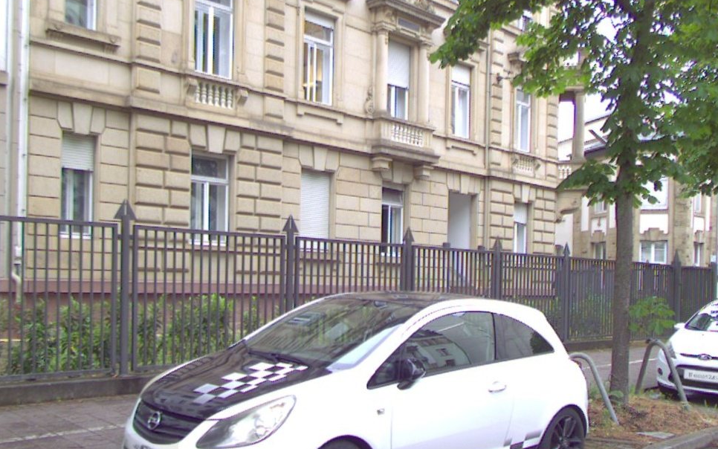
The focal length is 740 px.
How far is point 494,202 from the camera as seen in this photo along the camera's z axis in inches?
939

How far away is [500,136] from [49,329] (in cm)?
1824

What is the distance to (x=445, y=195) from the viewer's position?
22.4 meters

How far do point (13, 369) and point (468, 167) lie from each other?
1693 cm

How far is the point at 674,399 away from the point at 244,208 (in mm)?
10226

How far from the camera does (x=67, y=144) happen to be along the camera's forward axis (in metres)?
14.3

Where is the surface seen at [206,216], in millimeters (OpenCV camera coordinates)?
(-4238, -213, 20234)

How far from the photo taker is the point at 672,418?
26.3 feet

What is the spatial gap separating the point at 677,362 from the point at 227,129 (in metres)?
10.8

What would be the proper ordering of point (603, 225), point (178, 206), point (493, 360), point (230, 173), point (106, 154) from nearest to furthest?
point (493, 360) → point (106, 154) → point (178, 206) → point (230, 173) → point (603, 225)

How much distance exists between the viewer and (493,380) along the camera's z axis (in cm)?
536

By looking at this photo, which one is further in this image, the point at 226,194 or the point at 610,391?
the point at 226,194

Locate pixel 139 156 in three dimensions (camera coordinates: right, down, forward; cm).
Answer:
(-451, -134, 1499)

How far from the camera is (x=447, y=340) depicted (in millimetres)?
6767

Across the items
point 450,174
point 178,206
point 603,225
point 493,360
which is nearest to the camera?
point 493,360

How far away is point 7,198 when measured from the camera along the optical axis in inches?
523

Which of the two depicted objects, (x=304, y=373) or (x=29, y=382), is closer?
(x=304, y=373)

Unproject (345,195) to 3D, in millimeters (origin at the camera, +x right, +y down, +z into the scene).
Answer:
(-361, -712, 19445)

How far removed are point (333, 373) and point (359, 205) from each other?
1536 centimetres

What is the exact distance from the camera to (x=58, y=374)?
7.88 m

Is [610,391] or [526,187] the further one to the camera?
[526,187]

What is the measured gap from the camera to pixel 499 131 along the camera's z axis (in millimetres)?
24188

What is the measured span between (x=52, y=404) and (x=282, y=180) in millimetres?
10971
